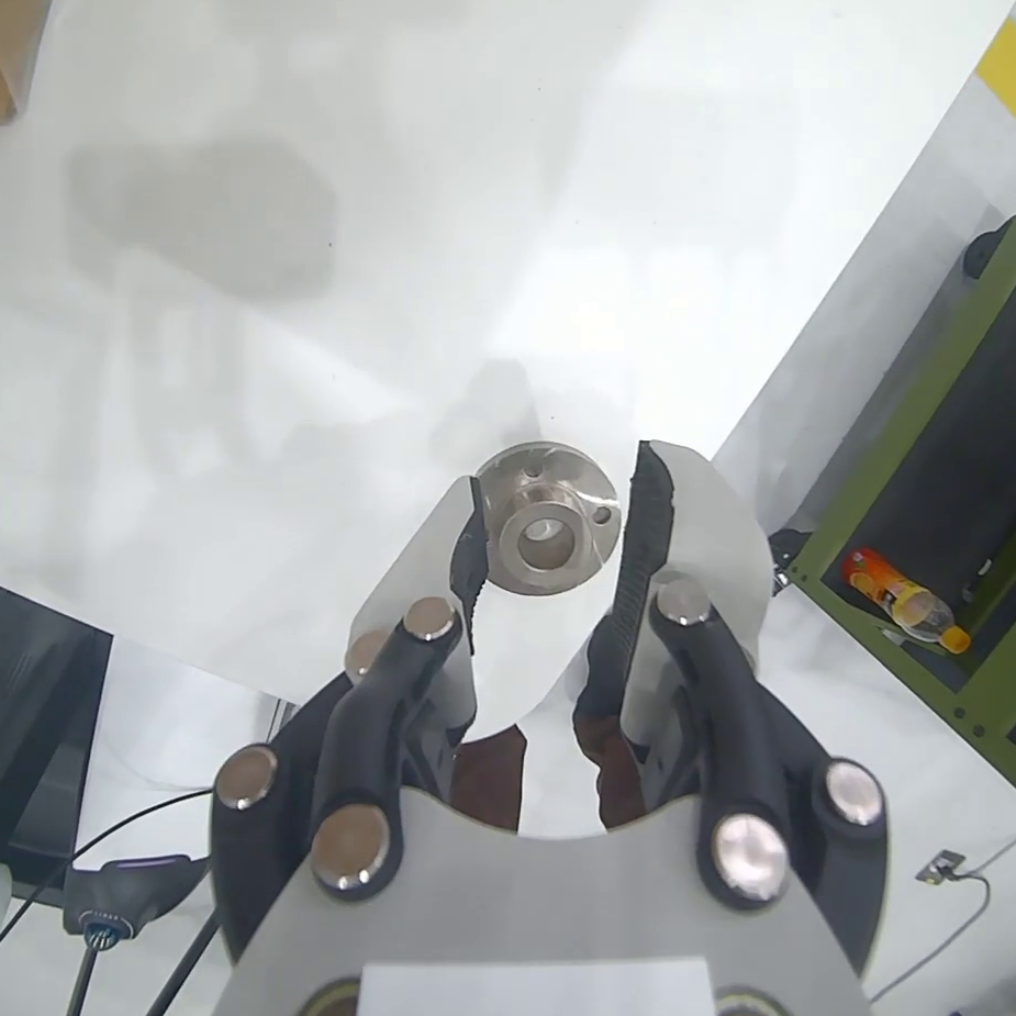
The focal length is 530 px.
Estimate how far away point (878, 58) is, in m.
0.148
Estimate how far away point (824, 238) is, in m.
0.165
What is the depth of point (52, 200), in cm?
14.0
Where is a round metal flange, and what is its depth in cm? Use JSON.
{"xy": [550, 503], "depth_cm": 16.4}
